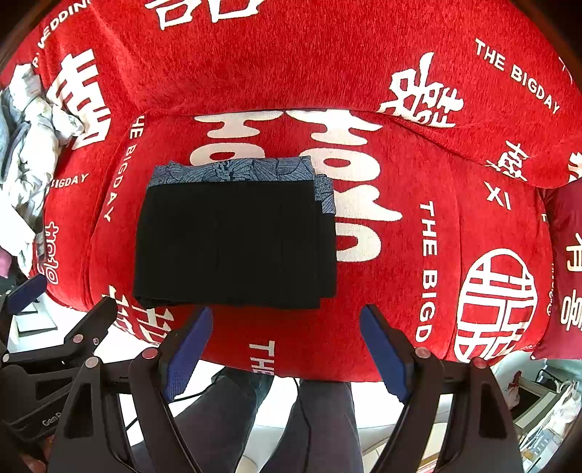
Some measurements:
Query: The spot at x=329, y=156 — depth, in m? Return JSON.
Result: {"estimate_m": 0.347}
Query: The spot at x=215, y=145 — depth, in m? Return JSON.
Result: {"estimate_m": 0.358}
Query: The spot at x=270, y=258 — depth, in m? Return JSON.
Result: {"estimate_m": 0.268}
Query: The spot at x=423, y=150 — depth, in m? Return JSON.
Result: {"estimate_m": 0.359}
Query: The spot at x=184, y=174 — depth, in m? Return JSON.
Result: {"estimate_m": 0.274}
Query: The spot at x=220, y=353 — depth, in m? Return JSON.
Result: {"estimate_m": 0.330}
